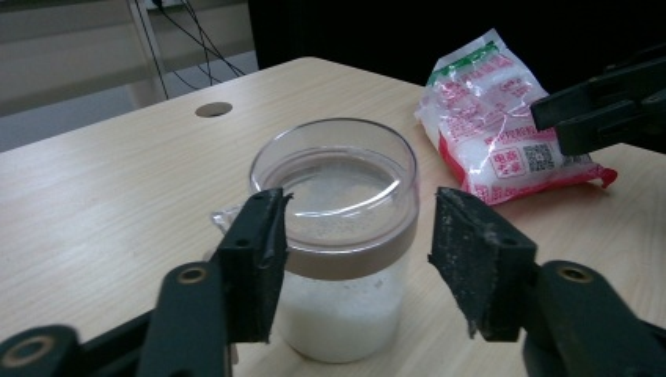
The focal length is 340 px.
the depth at pixel <63, 267>?
(A) 24.6 centimeters
(B) 12.1 centimeters
(C) 101.3 centimeters
(D) 49.9 centimeters
(A)
What's the spatial distance between the jar near <338, 236> and pixel <142, 300>?
(A) 28.1 centimeters
(B) 9.7 centimeters
(C) 47.9 centimeters
(D) 16.5 centimeters
(D)
Checking: how far is the jar near <338, 236> from my camera right now?
(A) 13.3 centimeters
(B) 9.4 centimeters
(A)
How far from the camera would you say pixel <167, 63> is?
(A) 241.4 centimeters
(B) 151.5 centimeters
(B)
Find the difference in distance from the camera, pixel <186, 244> versus pixel <484, 313>.
(A) 39.7 centimeters
(B) 8.7 centimeters
(C) 85.1 centimeters
(D) 18.6 centimeters
(D)
When you look at this photo, can you tell me which of the two, pixel <104, 278> or pixel <520, 74>, is positioned farther away from the camera that took it?
(A) pixel <104, 278>
(B) pixel <520, 74>
(B)
Can you tell how far pixel <142, 300> is from the camera?
(A) 31.5 centimeters
(B) 15.7 centimeters
(C) 22.2 centimeters
(C)
